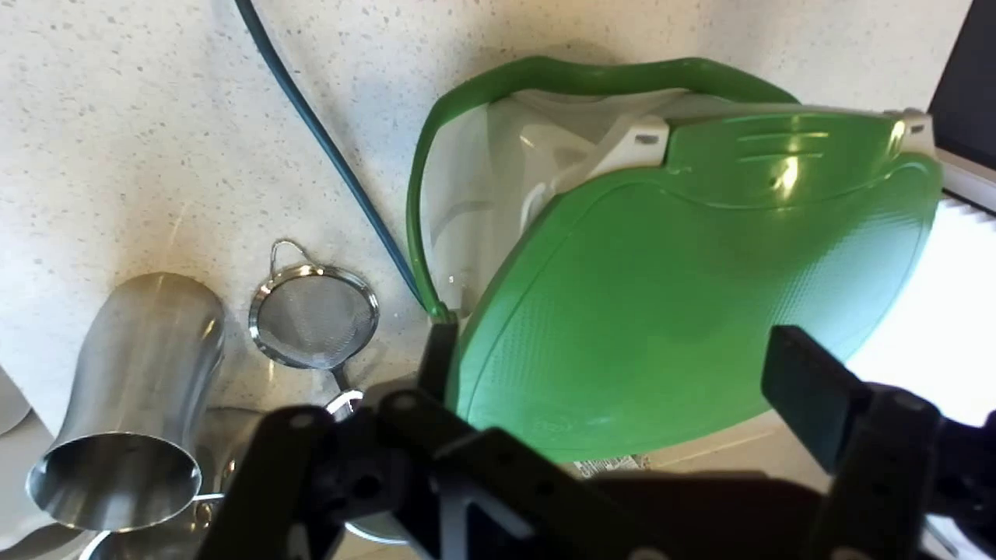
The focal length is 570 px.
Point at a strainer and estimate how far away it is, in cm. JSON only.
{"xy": [313, 309], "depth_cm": 45.2}
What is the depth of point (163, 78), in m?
0.351
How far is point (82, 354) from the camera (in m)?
0.356
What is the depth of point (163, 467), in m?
0.342
